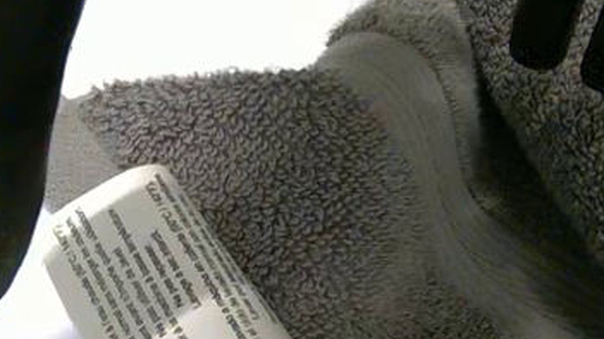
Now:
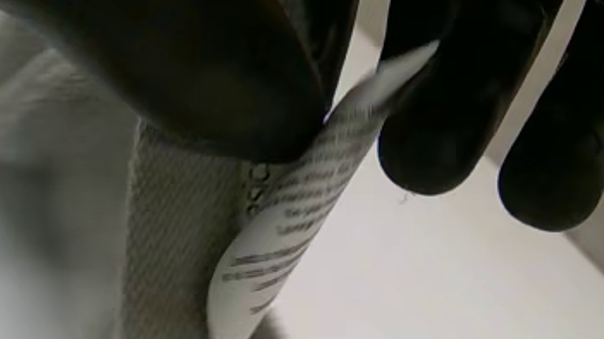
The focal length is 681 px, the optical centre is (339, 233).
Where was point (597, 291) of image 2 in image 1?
out of view
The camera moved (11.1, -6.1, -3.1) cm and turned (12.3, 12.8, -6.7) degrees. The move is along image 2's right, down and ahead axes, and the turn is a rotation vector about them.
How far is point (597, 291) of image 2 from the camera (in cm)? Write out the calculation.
Match in image 1: out of view, so can't triangulate
Depth: about 69.5 cm
